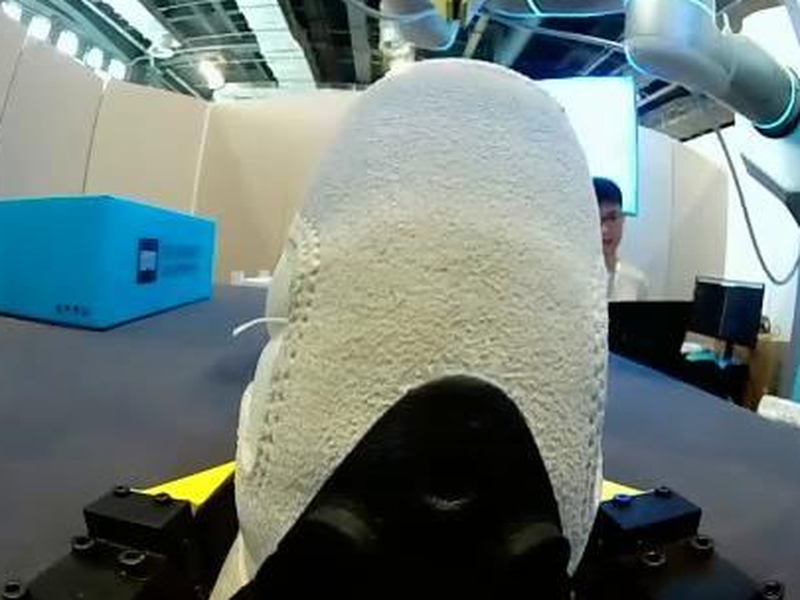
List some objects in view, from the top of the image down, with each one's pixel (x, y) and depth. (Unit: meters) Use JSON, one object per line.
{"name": "black monitor", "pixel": [727, 310], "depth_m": 1.876}
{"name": "black monitor", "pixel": [648, 334], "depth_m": 0.843}

